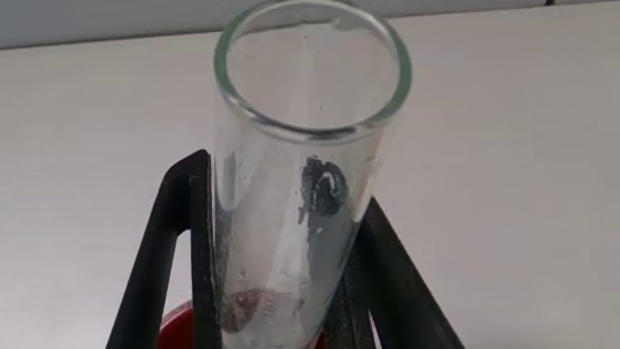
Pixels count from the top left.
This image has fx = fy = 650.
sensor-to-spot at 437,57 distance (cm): 32.6
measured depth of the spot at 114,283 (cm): 29.9
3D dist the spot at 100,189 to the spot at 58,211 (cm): 2.5
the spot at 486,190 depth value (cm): 29.7
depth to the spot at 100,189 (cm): 32.0
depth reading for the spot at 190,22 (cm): 33.9
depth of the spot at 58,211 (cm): 31.8
